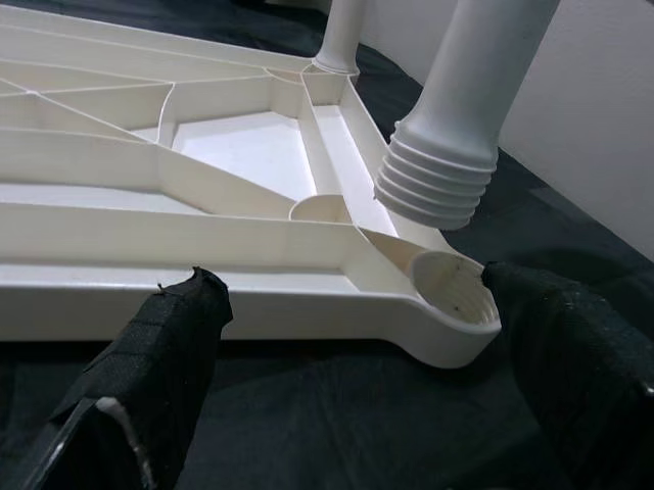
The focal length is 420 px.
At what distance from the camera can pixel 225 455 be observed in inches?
6.21

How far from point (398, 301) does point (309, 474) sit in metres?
0.078

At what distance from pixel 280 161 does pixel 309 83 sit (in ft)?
0.426

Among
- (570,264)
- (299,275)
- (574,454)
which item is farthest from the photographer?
(570,264)

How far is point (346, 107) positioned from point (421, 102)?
238 mm

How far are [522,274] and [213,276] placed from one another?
71 mm

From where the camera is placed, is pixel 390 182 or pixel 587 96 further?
pixel 587 96

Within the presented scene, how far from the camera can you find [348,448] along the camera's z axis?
0.558 ft

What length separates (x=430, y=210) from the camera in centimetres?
18.7

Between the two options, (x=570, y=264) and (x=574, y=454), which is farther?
(x=570, y=264)

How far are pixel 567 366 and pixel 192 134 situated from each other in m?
0.313

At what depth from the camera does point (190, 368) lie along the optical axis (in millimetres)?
77

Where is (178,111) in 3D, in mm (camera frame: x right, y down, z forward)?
(-122, -107, 332)

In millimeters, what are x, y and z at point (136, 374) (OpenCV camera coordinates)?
(-28, 19, 61)

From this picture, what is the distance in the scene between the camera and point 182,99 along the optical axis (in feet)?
1.093

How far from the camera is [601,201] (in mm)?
393

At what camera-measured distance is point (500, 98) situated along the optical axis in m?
0.173

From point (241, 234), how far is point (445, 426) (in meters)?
0.131

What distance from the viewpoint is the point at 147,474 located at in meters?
0.063

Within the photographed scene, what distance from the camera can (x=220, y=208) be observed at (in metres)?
0.247

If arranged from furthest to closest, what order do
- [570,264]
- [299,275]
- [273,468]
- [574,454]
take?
[570,264], [299,275], [273,468], [574,454]

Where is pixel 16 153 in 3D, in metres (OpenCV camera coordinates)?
(-0.179, -0.052, 0.236)
